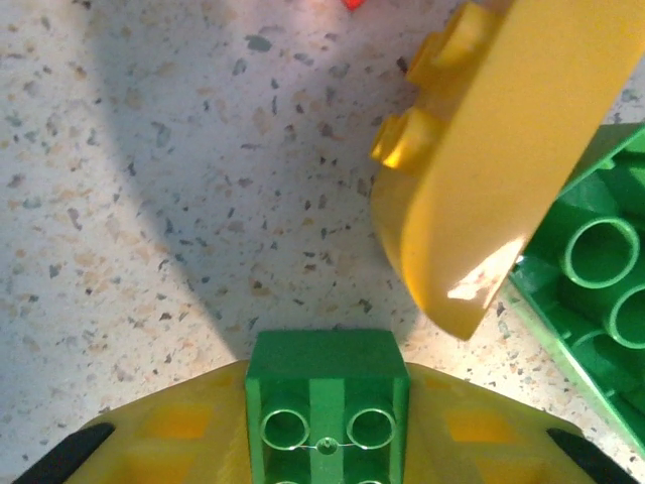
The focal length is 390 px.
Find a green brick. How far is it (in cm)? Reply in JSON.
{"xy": [328, 392], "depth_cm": 7.5}
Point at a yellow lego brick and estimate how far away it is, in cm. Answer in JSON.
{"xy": [520, 78], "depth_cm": 5.1}
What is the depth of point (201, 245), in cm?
8.8
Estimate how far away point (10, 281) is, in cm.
8.9
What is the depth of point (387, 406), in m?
0.075
